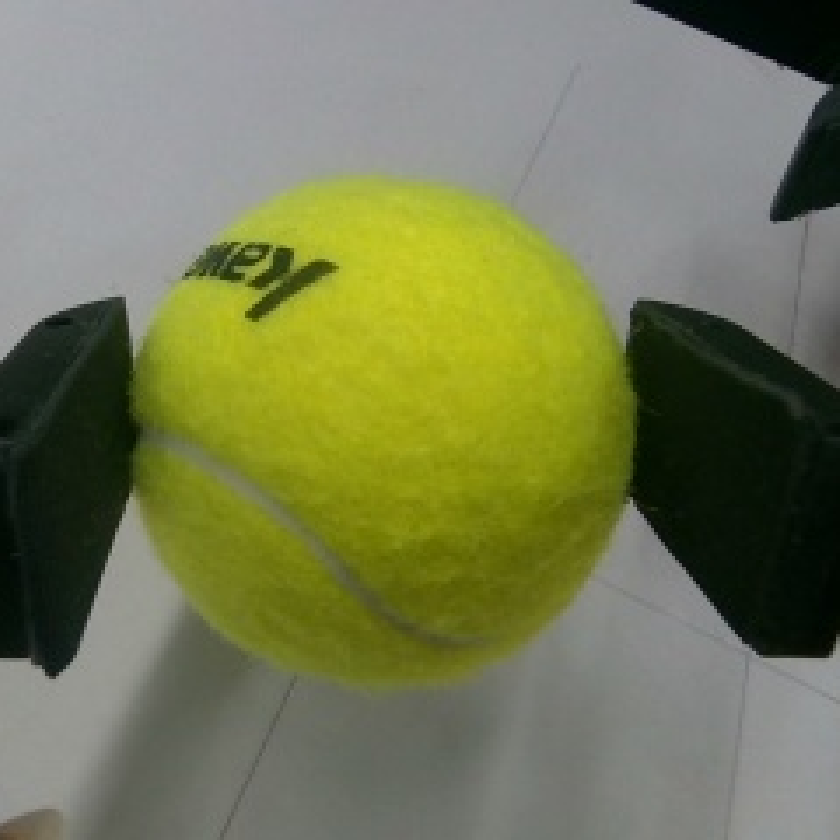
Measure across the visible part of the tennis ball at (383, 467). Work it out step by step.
Physical size ≈ 5.3 cm
Endpoints: (383, 180), (383, 684)
Apparent size = 684 - 180 = 504 px
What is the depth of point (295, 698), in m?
0.149
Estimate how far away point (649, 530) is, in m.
0.186
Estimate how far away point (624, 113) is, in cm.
27.3
